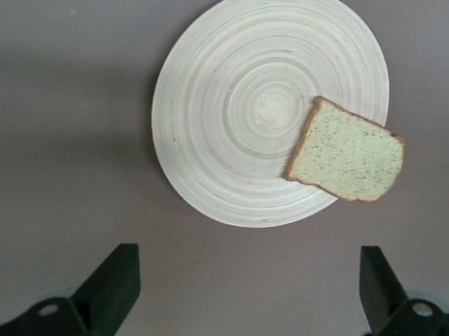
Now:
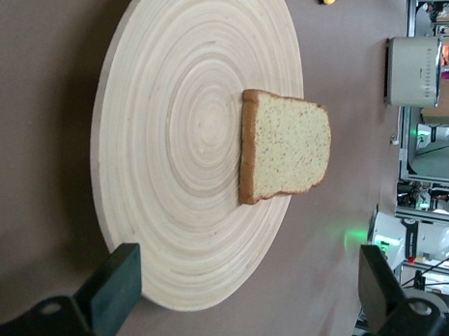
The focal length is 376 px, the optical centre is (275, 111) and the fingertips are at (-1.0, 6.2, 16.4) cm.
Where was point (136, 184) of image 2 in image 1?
[187, 116]
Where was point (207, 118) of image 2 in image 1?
[269, 102]
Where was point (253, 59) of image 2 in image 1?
[333, 74]
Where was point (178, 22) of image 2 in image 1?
[251, 30]
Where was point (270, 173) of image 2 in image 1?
[313, 166]
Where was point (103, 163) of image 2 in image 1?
[159, 92]
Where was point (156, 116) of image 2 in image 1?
[219, 84]
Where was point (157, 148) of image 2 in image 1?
[215, 104]
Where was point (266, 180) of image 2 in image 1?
[306, 169]
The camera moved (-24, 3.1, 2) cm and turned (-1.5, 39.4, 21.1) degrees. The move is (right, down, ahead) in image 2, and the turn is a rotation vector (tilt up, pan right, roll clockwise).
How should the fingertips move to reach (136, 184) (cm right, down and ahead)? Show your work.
In image 1: (187, 116)
Lens distortion: small
Corrected for the turn = (187, 116) rotated by (1.5, -39.4, -21.1) degrees = (-192, 223)
Shift in x = -192 - 136 = -328 px
Pixels from centre = -192 - 275 = -467 px
Depth = (focal length · move right - pixels from centre · move ahead) / shift = (376 · (-24) - (-467) · 2) / (-328) = (-9024 - (-934)) / (-328) = -8090 / (-328) = 24.7 cm
Right of the camera = (x - centre x) · depth / focal length = (136 - 275) · 24.7 / 376 = -9.1 cm
Down from the camera = (y - centre y) · depth / focal length = (184 - 111) · 24.7 / 376 = 4.8 cm
From the fingertips = (right, down, depth) - fingertips = (-9.1, 4.8, 24.7) - (-1.0, 6.2, 16.4) = (-8.1, -1.4, 8.3) cm
Would closing now pinch that exact spot? no
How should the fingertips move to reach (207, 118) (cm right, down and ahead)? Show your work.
In image 1: (269, 102)
Lens distortion: small
Corrected for the turn = (269, 102) rotated by (1.5, -39.4, -21.1) degrees = (-43, 150)
Shift in x = -43 - 207 = -250 px
Pixels from centre = -43 - 275 = -318 px
Depth = (focal length · move right - pixels from centre · move ahead) / shift = (376 · (-24) - (-318) · 2) / (-250) = (-9024 - (-636)) / (-250) = -8388 / (-250) = 33.6 cm
Right of the camera = (x - centre x) · depth / focal length = (207 - 275) · 33.6 / 376 = -6.1 cm
Down from the camera = (y - centre y) · depth / focal length = (118 - 111) · 33.6 / 376 = 0.6 cm
From the fingertips = (right, down, depth) - fingertips = (-6.1, 0.6, 33.6) - (-1.0, 6.2, 16.4) = (-5.1, -5.6, 17.2) cm
Would closing now pinch that exact spot? no
